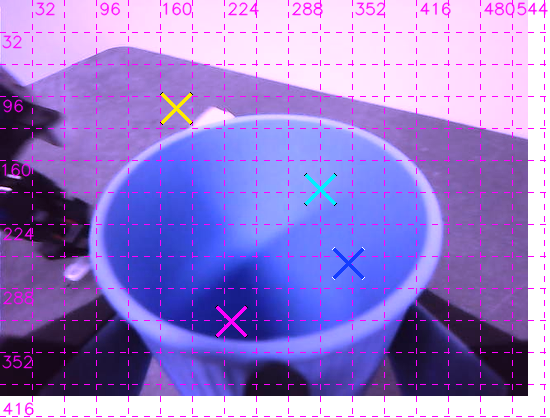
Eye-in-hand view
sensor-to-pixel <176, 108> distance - 30.0 in
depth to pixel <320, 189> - 4.8 in
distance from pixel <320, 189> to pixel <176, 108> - 27.4 in
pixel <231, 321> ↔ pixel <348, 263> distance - 2.2 in
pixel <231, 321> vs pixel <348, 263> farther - pixel <231, 321>
